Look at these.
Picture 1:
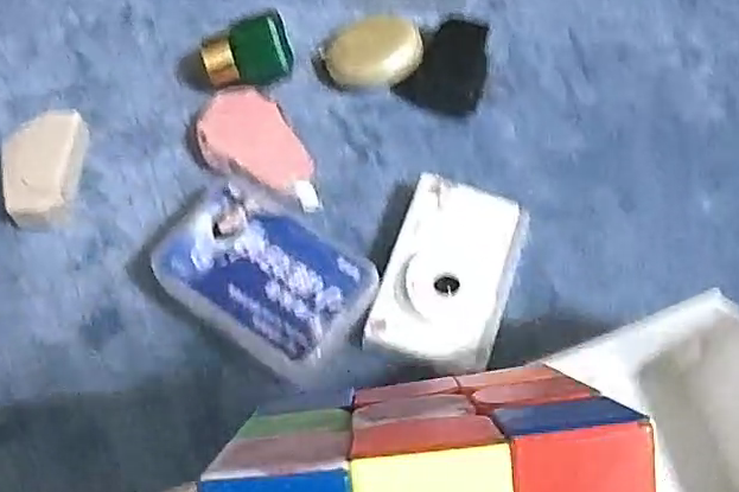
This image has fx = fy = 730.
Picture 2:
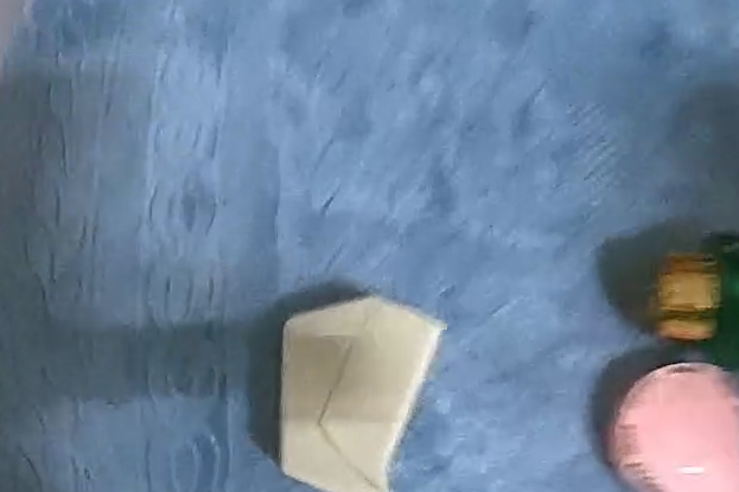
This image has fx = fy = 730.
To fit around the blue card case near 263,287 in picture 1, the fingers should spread 2.4 inches.
